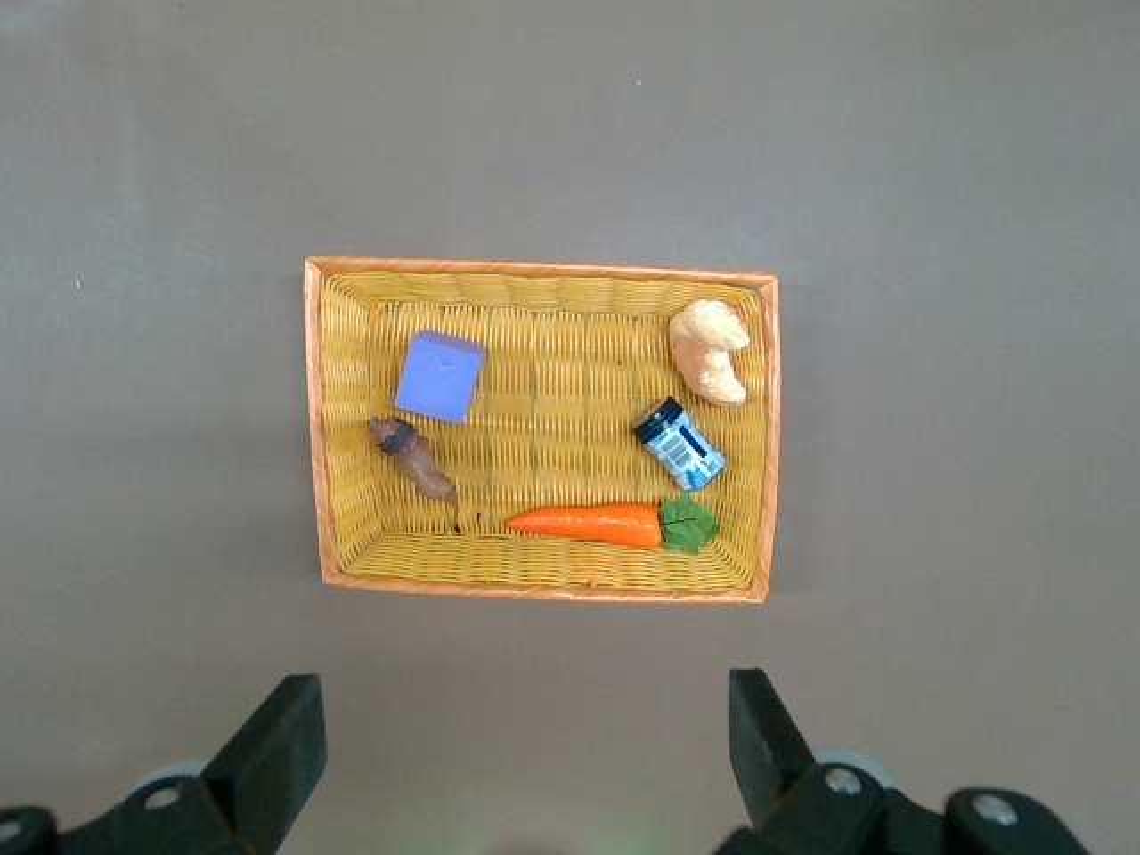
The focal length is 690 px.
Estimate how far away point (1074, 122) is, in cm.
60.3
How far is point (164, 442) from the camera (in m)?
0.651
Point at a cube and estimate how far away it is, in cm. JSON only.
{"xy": [440, 366], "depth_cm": 57.7}
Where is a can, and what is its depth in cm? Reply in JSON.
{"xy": [667, 431], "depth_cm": 60.3}
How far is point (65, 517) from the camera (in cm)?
66.1
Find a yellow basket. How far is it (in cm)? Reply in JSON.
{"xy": [576, 333], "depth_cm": 62.5}
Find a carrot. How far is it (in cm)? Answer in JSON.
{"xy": [627, 524], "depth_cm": 62.5}
